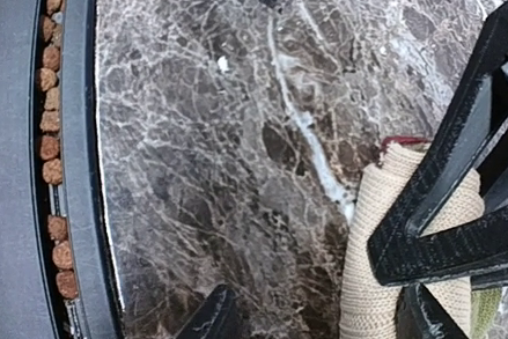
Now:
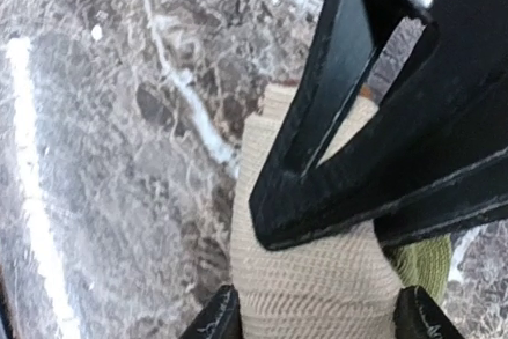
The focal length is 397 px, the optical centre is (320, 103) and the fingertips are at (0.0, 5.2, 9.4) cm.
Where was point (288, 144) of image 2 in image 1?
[416, 204]
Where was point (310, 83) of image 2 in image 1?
[441, 157]
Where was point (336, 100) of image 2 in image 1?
[457, 171]
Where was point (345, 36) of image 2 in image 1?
[475, 123]
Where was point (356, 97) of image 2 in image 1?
[470, 169]
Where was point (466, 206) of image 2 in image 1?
out of view
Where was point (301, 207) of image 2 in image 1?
[430, 260]
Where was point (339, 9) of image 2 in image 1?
[476, 102]
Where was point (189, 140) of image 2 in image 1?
[308, 179]
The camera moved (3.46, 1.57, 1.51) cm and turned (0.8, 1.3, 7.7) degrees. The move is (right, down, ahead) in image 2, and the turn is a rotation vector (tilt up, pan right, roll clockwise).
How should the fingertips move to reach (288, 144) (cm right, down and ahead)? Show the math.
Match in image 1: (416, 204)
Lens distortion: small
Corrected for the turn = (416, 204) rotated by (-0.8, -1.3, -7.7) degrees = (420, 196)
Shift in x = 420 - 288 = 132 px
Pixels from centre = 420 - 320 = 100 px
Depth = (focal length × move right - pixels from centre × move ahead) / shift = (397 × 3.46 - 100 × 1.51) / 132 = (1373.62 - 151) / 132 = 1222.62 / 132 = 9.3 cm
Right of the camera = (x - centre x) × depth / focal length = (288 - 320) × 9.3 / 397 = -0.7 cm
Down from the camera = (y - centre y) × depth / focal length = (144 - 103) × 9.3 / 397 = 1.0 cm
From the fingertips = (right, down, depth) - fingertips = (-0.7, 1.0, 9.3) - (0.0, 5.2, 9.4) = (-0.7, -4.2, -0.1) cm
If I closed now, would that point be between the fingertips? no
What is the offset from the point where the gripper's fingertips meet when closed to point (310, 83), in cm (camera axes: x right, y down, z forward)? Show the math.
Match in image 1: (441, 157)
Lens distortion: small
Corrected for the turn = (441, 157) rotated by (-0.8, -1.3, -7.7) degrees = (438, 146)
Shift in x = 438 - 310 = 128 px
Pixels from centre = 438 - 320 = 118 px
Depth = (focal length × move right - pixels from centre × move ahead) / shift = (397 × 3.46 - 118 × 1.51) / 128 = (1373.62 - 178.18) / 128 = 1195.44 / 128 = 9.3 cm
Right of the camera = (x - centre x) × depth / focal length = (310 - 320) × 9.3 / 397 = -0.2 cm
Down from the camera = (y - centre y) × depth / focal length = (83 - 103) × 9.3 / 397 = -0.5 cm
From the fingertips = (right, down, depth) - fingertips = (-0.2, -0.5, 9.3) - (0.0, 5.2, 9.4) = (-0.2, -5.7, -0.1) cm
If I closed now, would that point be between the fingertips? no
